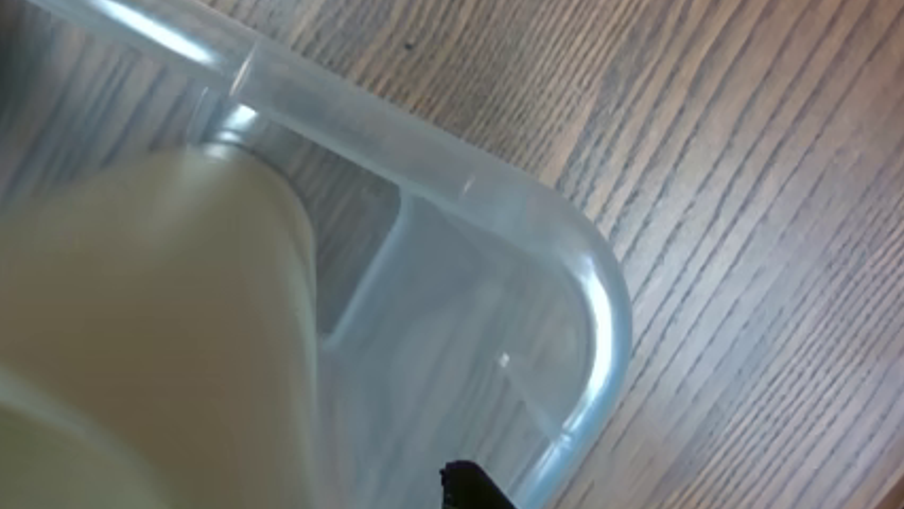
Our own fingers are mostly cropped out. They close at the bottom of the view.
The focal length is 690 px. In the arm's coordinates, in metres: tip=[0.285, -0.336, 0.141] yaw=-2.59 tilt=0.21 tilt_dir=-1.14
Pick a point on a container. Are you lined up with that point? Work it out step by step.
Container: pixel (472, 285)
Where the gripper would land: (346, 236)
Offset right in the picture: about 0.044 m
Offset up in the picture: about -0.018 m
Picture right, in the arm's axes = (cos(yaw), sin(yaw)) = (cos(-2.59), sin(-2.59)) = (-0.852, -0.524)
Picture up, in the arm's axes = (-sin(yaw), cos(yaw)) = (0.524, -0.852)
Move = offset right * picture right + offset up * picture up = 0.044 * (-0.852, -0.524) + (-0.018) * (0.524, -0.852) = (-0.047, -0.008) m
New position = tip + move = (0.285, -0.336) + (-0.047, -0.008) = (0.238, -0.344) m
Length of the move = sqrt((-0.047)^2 + (-0.008)^2) = 0.048 m
Lined up (within 0.02 m)? 0.048 >= 0.02, so no
